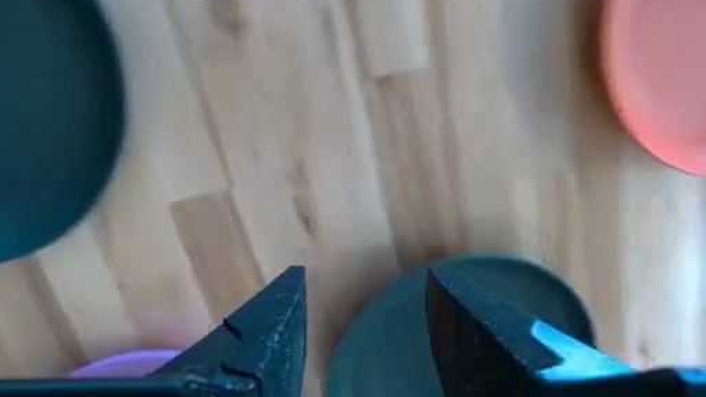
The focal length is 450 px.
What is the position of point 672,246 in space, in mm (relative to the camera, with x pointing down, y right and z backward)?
(36, 235, -344)

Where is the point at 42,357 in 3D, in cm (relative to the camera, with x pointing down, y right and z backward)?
(10.7, -21.0, -28.8)

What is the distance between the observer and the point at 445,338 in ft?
0.300

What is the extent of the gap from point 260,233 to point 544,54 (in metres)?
0.210

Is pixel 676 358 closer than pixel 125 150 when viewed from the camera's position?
No

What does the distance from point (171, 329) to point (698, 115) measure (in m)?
0.383

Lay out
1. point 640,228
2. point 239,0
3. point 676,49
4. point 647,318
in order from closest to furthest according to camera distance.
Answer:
point 239,0 < point 676,49 < point 640,228 < point 647,318

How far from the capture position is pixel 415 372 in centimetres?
33.4

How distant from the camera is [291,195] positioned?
285 mm

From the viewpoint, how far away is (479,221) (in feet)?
1.022

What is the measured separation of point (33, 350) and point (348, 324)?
0.701 ft

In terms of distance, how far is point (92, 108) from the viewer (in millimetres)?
245

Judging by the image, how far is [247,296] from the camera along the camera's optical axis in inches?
11.80

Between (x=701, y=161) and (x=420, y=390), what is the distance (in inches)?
9.56

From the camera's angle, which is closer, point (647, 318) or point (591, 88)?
point (591, 88)

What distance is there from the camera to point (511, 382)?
68mm

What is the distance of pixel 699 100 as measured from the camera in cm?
31.1

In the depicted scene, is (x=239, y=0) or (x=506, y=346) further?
(x=239, y=0)

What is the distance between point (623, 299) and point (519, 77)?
0.636 feet

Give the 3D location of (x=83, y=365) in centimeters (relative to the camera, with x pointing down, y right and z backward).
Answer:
(11.5, -18.5, -29.4)

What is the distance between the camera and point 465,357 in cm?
8.3

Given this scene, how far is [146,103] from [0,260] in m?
0.120

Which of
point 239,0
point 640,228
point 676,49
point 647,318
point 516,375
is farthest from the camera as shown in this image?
point 647,318
